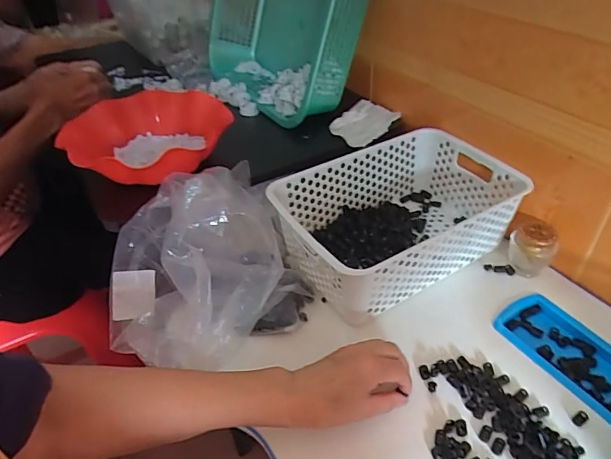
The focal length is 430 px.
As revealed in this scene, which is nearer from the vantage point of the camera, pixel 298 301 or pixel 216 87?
pixel 298 301

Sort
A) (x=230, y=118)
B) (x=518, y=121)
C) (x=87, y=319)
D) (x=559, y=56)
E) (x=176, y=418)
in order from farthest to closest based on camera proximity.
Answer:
(x=87, y=319)
(x=230, y=118)
(x=518, y=121)
(x=559, y=56)
(x=176, y=418)

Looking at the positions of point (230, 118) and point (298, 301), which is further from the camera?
point (230, 118)

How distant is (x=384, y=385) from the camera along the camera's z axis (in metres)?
0.448

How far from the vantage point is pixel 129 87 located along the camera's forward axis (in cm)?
106.3

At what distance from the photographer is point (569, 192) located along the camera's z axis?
0.556 meters

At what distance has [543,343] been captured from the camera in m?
0.521

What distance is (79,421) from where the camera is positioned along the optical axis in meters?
0.367

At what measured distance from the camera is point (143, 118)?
2.554 feet

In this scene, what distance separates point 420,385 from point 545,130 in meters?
0.371

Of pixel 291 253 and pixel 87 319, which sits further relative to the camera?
pixel 87 319

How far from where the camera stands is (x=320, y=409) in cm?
40.1

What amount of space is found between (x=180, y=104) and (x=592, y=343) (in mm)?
724

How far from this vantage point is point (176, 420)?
387 millimetres

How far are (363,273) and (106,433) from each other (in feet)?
0.893

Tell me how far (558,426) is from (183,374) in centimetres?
37.3

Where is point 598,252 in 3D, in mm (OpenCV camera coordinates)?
(383, 30, 549)

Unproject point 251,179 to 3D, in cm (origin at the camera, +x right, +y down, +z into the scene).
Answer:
(-7.8, -7.3, 64.5)

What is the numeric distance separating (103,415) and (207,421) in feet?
0.278

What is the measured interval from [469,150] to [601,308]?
289mm

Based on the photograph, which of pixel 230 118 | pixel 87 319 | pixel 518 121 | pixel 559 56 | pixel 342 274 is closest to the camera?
pixel 342 274

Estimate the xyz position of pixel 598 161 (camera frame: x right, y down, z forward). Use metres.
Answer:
(0.353, -0.082, 0.505)

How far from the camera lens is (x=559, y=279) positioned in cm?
58.5
